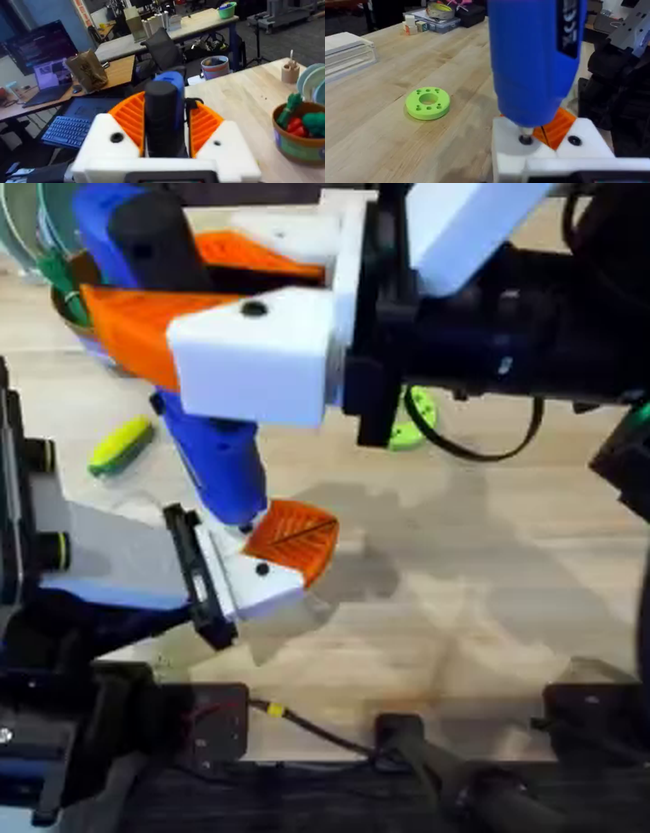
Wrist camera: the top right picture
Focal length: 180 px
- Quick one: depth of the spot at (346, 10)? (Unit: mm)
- Approx. 3085 mm.
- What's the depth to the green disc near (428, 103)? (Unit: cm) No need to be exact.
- Approx. 39 cm.
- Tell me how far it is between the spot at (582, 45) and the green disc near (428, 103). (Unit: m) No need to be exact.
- Approx. 0.72 m.
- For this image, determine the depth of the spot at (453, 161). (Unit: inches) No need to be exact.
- Approx. 12 in.
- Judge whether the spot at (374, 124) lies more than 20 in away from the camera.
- No.
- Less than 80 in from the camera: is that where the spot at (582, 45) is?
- Yes.
